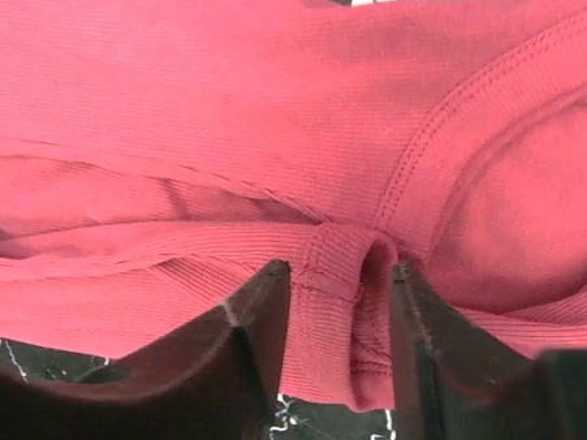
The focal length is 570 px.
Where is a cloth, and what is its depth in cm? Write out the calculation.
Pixel: (106, 133)
Edge pixels: (362, 409), (366, 7)
Span in pixels = √((366 - 362)² + (409 - 7)²) = 402 px
Actual span ≈ 13.3 cm
Distance from the camera = focal length · actual span / span in pixels = 570 · 13.3 / 402 = 18.9 cm
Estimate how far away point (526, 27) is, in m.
0.16
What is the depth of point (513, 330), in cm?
16.5
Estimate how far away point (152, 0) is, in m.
0.19
